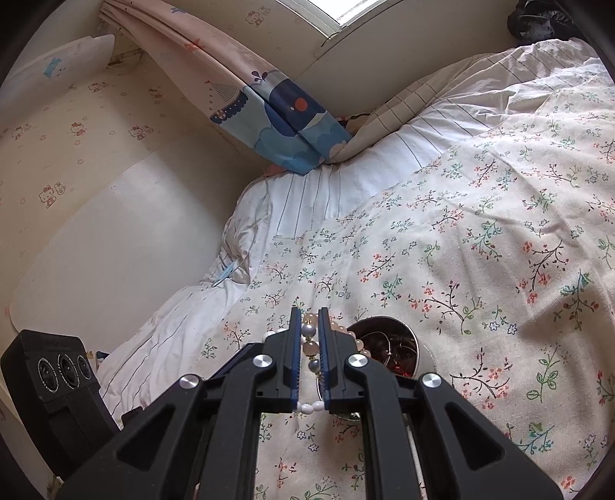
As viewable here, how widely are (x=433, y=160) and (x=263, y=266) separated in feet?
1.544

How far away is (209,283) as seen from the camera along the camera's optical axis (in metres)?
0.724

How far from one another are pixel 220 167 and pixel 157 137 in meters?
0.376

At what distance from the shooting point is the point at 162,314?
1.801 feet

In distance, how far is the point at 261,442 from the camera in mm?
227

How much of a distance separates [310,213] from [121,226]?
68.8 cm

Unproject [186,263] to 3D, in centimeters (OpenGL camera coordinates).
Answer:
(-46.0, -1.8, -81.1)

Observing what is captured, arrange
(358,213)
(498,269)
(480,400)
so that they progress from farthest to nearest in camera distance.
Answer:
(358,213)
(498,269)
(480,400)

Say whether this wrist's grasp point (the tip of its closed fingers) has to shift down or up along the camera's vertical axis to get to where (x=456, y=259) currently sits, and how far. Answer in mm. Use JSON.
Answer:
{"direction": "up", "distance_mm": 36}

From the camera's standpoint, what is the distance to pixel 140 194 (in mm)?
741

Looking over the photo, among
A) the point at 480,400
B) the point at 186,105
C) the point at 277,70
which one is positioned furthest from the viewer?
the point at 186,105

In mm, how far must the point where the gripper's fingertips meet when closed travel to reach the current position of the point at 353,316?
169

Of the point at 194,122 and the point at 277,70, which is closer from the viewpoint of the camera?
the point at 277,70

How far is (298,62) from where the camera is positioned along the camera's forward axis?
0.763 meters

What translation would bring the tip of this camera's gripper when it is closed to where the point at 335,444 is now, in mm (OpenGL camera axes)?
(24, -140, -43)

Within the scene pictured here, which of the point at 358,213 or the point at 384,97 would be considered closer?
the point at 358,213

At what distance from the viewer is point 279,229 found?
0.672 m

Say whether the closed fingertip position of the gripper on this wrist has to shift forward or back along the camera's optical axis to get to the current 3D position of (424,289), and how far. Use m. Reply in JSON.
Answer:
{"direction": "forward", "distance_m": 0.100}

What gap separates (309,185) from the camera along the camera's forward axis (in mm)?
771

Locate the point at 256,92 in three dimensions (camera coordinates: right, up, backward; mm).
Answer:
(-200, 639, -733)

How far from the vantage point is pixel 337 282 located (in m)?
0.359

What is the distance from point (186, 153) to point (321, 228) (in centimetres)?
85.7

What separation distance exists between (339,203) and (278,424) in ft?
1.745

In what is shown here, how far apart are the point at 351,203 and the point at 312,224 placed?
0.122m

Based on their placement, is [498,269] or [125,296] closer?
[498,269]

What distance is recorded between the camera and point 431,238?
0.867ft

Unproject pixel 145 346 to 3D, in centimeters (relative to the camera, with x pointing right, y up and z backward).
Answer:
(-40.4, -21.8, -45.4)
